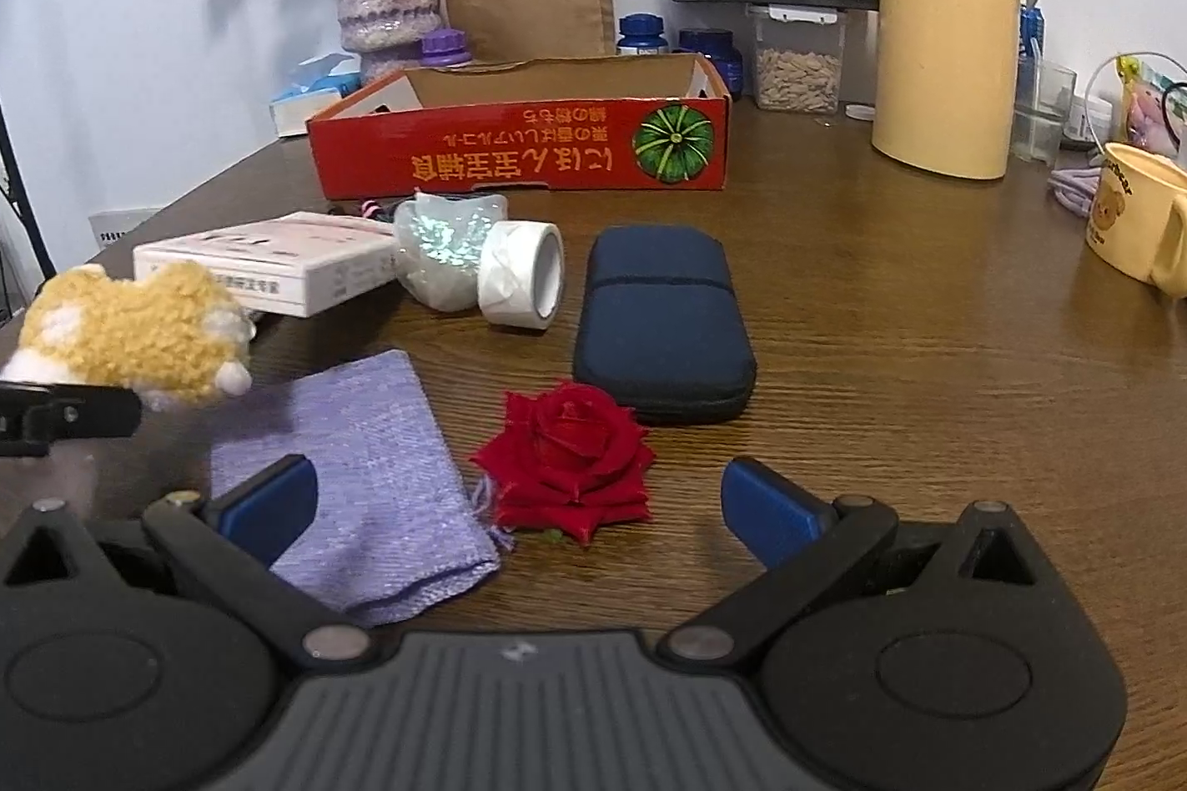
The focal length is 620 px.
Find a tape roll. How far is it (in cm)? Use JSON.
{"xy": [523, 274], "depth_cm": 27.6}
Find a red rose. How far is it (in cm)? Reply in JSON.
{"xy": [563, 455], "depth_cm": 19.0}
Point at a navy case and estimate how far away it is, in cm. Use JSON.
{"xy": [661, 321], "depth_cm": 25.7}
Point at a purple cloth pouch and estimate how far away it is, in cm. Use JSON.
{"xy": [363, 463], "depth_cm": 23.4}
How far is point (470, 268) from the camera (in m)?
0.30
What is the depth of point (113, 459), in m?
0.25
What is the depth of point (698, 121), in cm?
41.6
